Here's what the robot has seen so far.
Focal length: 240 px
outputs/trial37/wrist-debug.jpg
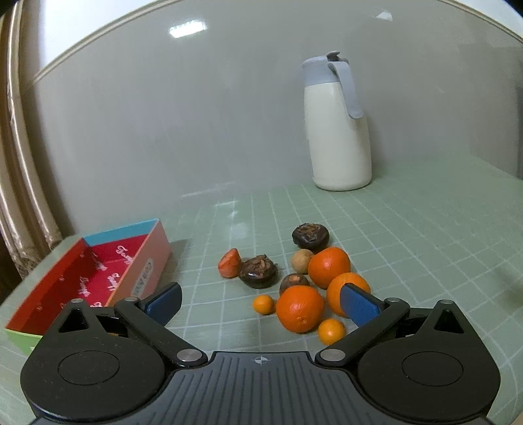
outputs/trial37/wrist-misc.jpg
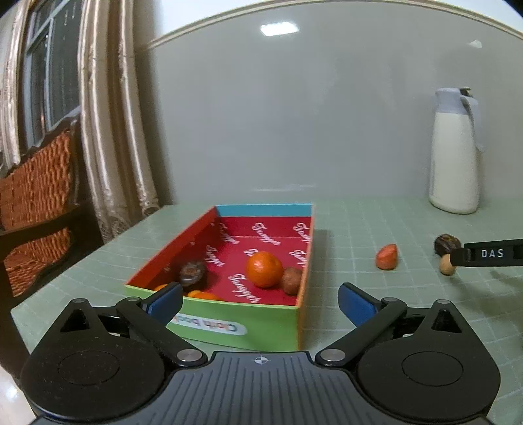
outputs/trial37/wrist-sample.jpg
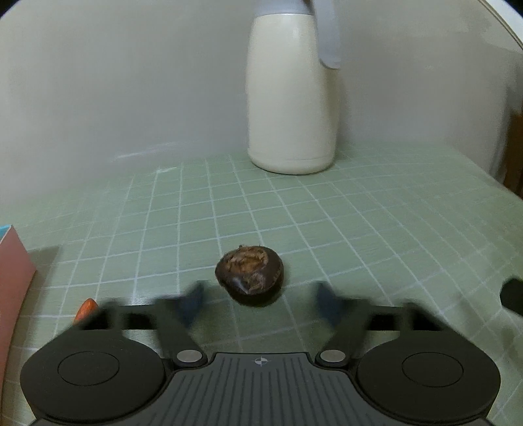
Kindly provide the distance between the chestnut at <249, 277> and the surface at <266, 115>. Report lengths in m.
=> 0.214 metres
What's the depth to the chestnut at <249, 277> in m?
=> 0.144 metres
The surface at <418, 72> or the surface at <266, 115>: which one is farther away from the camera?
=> the surface at <418, 72>
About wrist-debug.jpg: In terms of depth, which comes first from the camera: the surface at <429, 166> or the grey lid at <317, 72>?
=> the grey lid at <317, 72>
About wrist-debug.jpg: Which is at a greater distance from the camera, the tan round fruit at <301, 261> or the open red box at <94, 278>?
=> the open red box
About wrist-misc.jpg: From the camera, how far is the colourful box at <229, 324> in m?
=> 0.189 metres
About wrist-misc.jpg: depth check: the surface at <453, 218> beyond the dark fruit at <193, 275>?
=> yep
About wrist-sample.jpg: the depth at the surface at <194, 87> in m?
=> 0.338 metres
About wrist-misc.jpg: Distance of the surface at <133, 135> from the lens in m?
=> 0.624 metres
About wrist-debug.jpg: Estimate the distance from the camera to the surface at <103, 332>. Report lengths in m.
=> 0.062 metres
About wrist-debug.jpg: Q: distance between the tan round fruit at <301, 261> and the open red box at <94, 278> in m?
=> 0.332 metres
